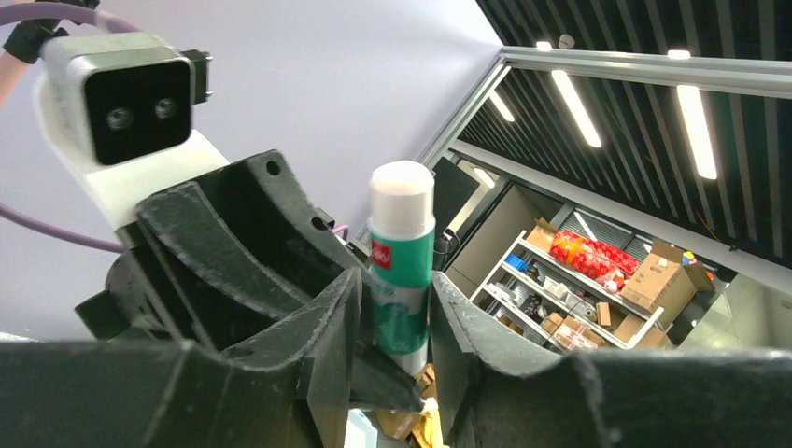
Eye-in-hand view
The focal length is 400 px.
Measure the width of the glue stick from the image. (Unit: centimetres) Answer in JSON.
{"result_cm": 1.8}
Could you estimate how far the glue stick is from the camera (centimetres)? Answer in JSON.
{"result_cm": 11.0}
